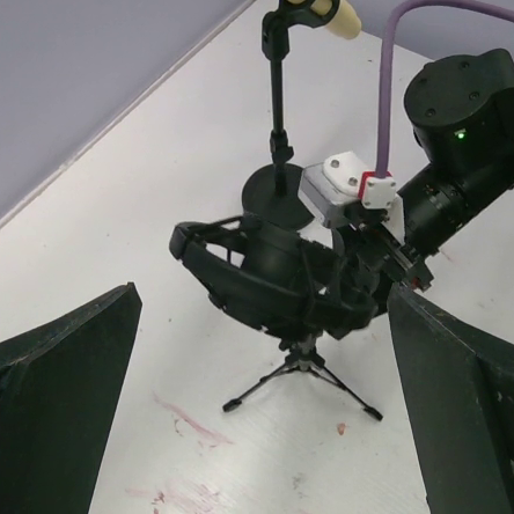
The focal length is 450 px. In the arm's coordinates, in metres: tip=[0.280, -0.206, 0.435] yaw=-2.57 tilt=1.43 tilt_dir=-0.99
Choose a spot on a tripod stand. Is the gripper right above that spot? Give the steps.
Tripod stand: pixel (303, 358)
Going straight down, the gripper lands at: (287, 454)
Error right in the picture ≈ 0.020 m
Error up in the picture ≈ 0.100 m
Picture right, in the arm's axes = (cos(yaw), sin(yaw)) = (cos(-2.57), sin(-2.57)) = (-0.841, -0.541)
Picture up, in the arm's axes = (-sin(yaw), cos(yaw)) = (0.541, -0.841)
Move = error right * picture right + error up * picture up = 0.020 * (-0.841, -0.541) + 0.100 * (0.541, -0.841) = (0.037, -0.095) m
New position = tip + move = (0.280, -0.206) + (0.037, -0.095) = (0.317, -0.301) m
Length of the move = sqrt(0.037^2 + (-0.095)^2) = 0.102 m
Lined up (within 0.02 m)? 0.102 >= 0.02, so no
